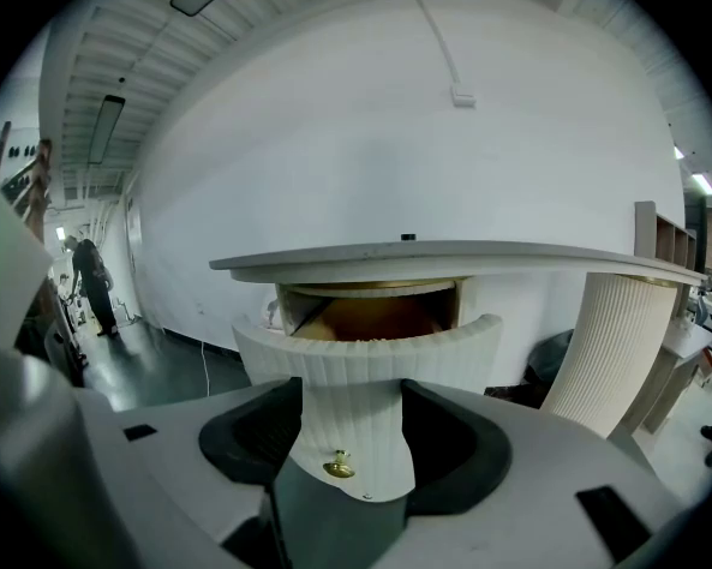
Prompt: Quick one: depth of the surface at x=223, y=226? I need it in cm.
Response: It's roughly 89.0 centimeters from the lens.

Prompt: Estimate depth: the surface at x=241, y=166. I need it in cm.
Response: It's 77.8 centimeters away.

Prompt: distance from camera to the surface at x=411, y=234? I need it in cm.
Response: 54.7 centimeters, roughly.

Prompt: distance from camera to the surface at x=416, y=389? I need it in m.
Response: About 0.080 meters from the camera.

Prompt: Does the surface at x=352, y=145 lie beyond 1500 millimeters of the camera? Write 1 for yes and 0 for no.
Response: 0

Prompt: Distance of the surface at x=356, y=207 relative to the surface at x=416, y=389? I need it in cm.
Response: That's roughly 69.5 centimeters.

